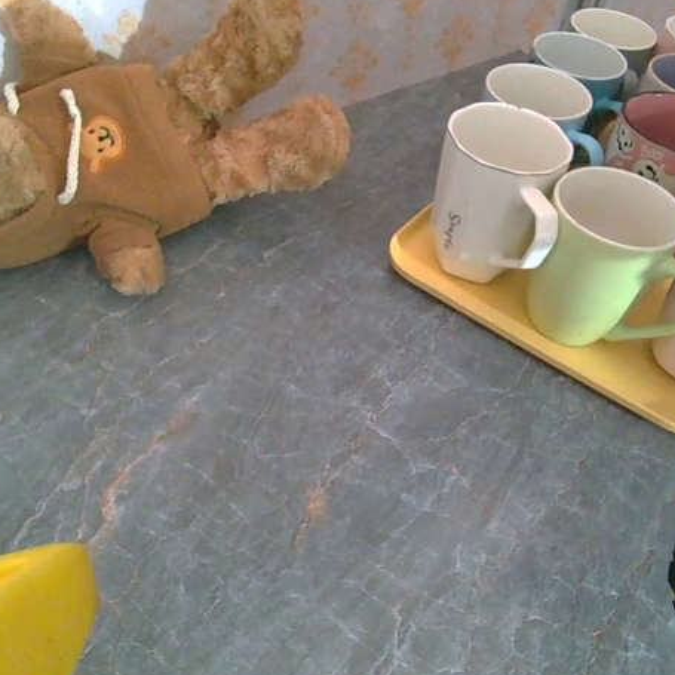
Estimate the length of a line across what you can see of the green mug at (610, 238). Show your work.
True size: about 11.7 cm
Edge pixels: (601, 166), (623, 338)
Apparent size = sqrt((623 - 601)^2 + (338 - 166)^2) = 173 px
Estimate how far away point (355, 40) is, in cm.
57.9
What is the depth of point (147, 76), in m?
0.405
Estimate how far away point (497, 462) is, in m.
0.358
